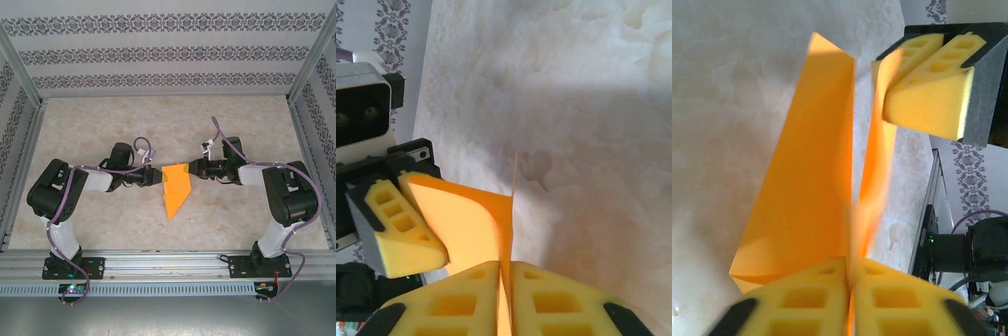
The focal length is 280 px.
Input: From the hand camera, give the sheet at column 804, row 182's vertical offset from the gripper centerline.
Output: up 16 mm
Input: How far does the arm still need to advance before the fingertips are even with the sheet at column 804, row 182?
Output: 33 mm
Input: Which way is the sheet at column 804, row 182, left or right of the gripper jaws?
Output: left
